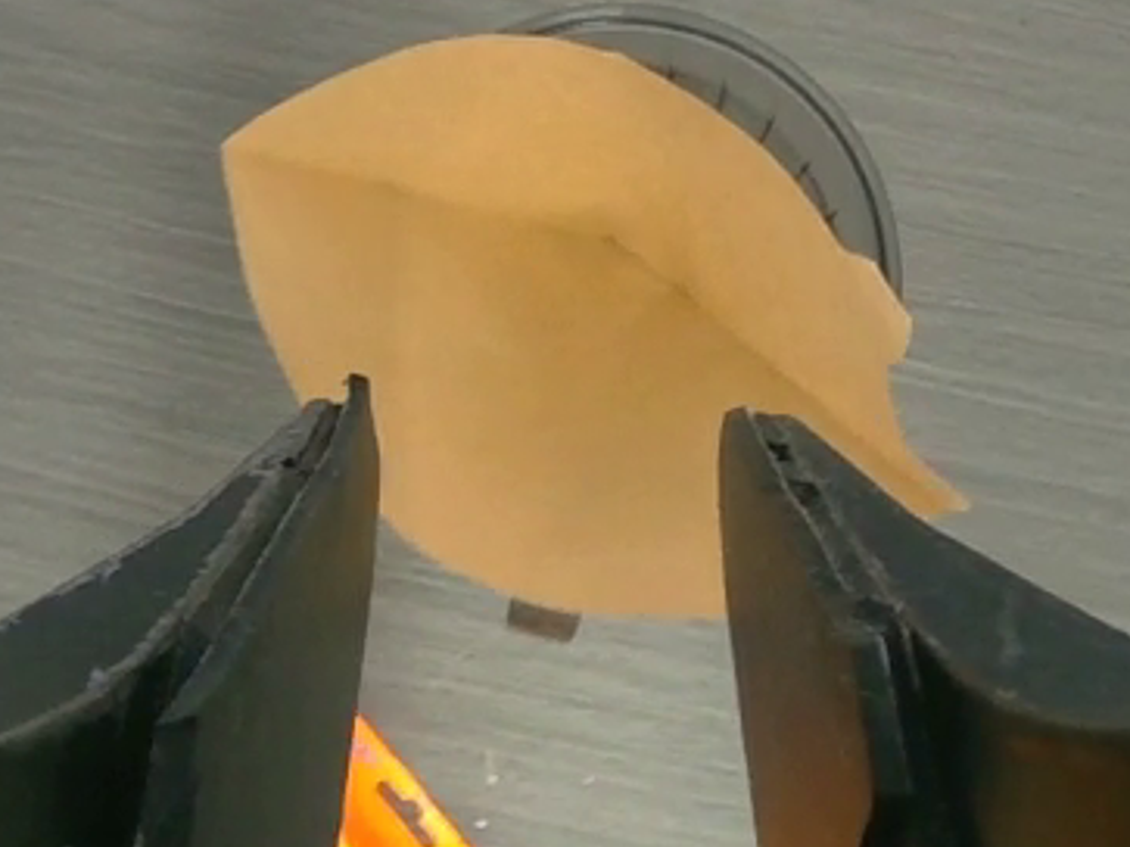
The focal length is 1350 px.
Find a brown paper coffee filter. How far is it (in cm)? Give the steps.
Location: (568, 297)
Edges: (460, 38), (715, 616)
Size in pixels = sqrt((715 - 460)**2 + (616 - 38)**2) = 632 px
True size ~ 10.1 cm
Depth = focal length * true size / size in pixels = 1350 * 10.1 / 632 = 21.6 cm
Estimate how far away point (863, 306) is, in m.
0.21
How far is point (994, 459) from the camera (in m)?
0.47
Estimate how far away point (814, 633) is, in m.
0.09
